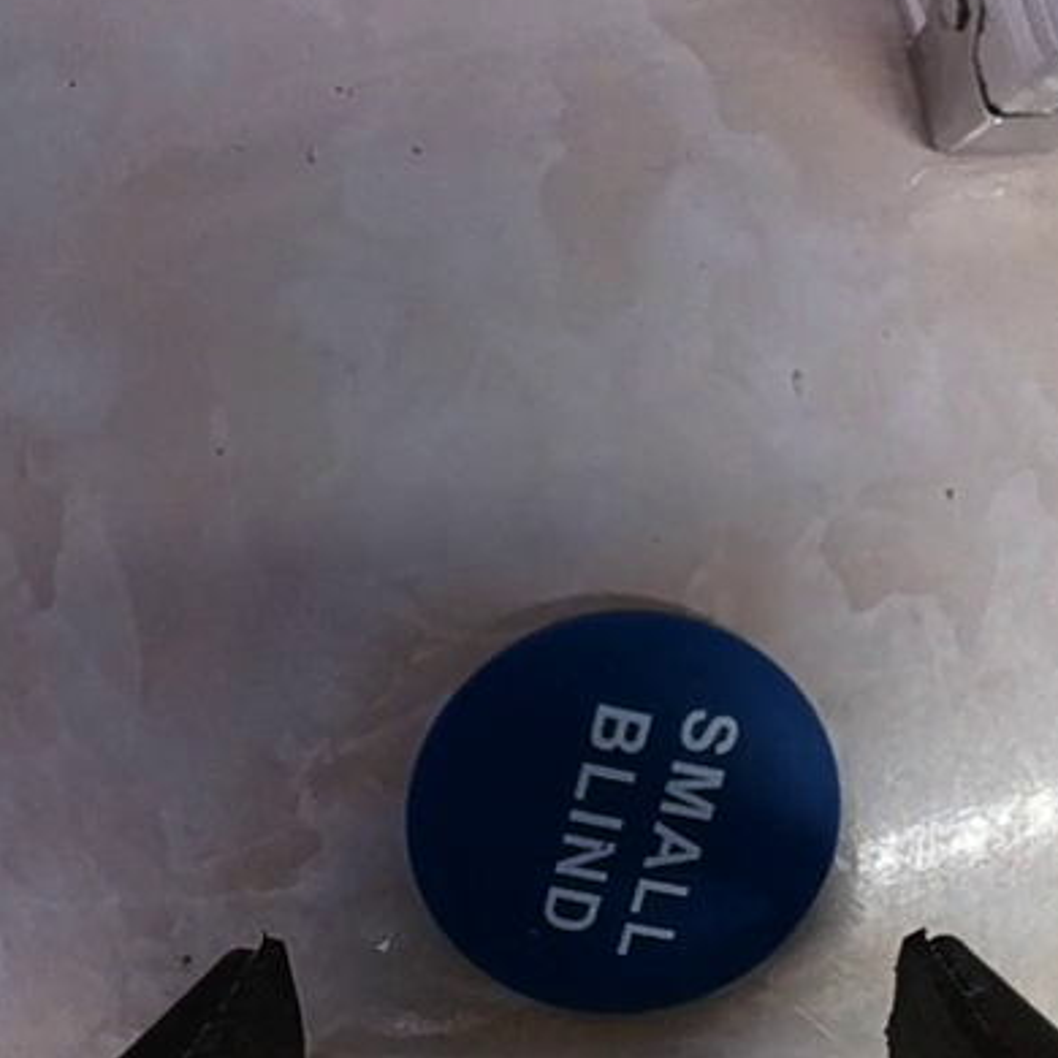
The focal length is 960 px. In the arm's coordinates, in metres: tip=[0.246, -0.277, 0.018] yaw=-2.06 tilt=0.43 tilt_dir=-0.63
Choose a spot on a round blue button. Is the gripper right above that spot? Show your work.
Round blue button: pixel (628, 804)
Going straight down, the gripper lands at: (587, 959)
Gap right in the image ≈ 0.004 m
Gap up in the image ≈ 0.019 m
Image right, in the arm's axes = (cos(yaw), sin(yaw)) = (cos(-2.06), sin(-2.06)) = (-0.470, -0.883)
Image up, in the arm's axes = (-sin(yaw), cos(yaw)) = (0.883, -0.470)
Move = gap right * image right + gap up * image up = 0.004 * (-0.470, -0.883) + 0.019 * (0.883, -0.470) = (0.015, -0.012) m
New position = tip + move = (0.246, -0.277) + (0.015, -0.012) = (0.261, -0.289) m
Distance to move = sqrt(0.015^2 + (-0.012)^2) = 0.019 m
Lined up (within 0.02 m)? 0.019 < 0.02, so yes
